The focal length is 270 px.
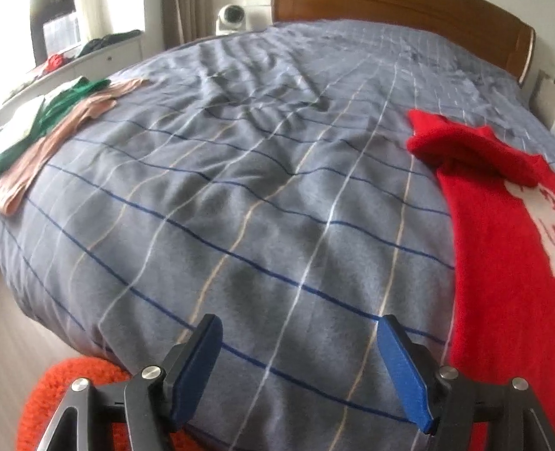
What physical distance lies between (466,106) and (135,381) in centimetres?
64.0

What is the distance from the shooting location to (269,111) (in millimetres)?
280

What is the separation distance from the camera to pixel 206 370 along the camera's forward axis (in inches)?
3.33

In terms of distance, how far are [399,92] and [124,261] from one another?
0.471 m

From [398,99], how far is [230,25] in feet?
5.961

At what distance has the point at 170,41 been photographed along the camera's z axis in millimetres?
1614

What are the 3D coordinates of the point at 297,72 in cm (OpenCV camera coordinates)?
(2.9, -26.3, 40.0)

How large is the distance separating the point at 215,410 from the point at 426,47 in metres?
1.456

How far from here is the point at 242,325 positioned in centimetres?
12.3

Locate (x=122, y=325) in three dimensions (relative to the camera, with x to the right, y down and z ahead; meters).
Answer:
(-0.083, 0.050, 0.115)

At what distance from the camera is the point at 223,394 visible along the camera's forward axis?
10.3 centimetres

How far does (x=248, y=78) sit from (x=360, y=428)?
0.450m

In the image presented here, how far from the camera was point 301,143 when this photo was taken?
23.3 cm

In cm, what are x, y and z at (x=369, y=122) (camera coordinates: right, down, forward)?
(10.1, -11.9, 27.2)

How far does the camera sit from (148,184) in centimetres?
18.8

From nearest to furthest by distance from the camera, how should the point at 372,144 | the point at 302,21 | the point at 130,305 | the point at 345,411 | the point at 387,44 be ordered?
the point at 345,411 → the point at 130,305 → the point at 372,144 → the point at 387,44 → the point at 302,21

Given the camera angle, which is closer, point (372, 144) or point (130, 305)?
point (130, 305)

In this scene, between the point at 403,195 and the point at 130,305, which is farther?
the point at 403,195

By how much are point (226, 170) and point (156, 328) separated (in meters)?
0.124

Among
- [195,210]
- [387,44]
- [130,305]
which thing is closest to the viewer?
[130,305]

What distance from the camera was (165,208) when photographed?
0.169 meters

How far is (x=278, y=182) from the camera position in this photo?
0.631 feet

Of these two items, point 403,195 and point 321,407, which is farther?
point 403,195
